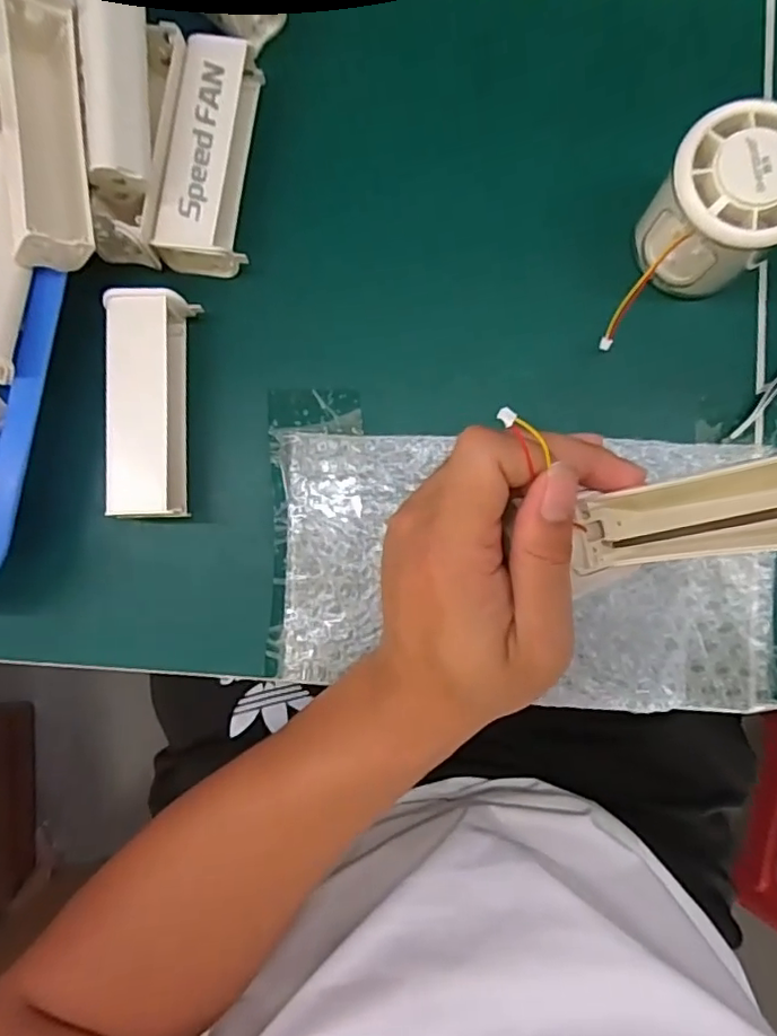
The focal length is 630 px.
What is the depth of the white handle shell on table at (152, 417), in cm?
29.6
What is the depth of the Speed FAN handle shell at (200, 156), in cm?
29.8
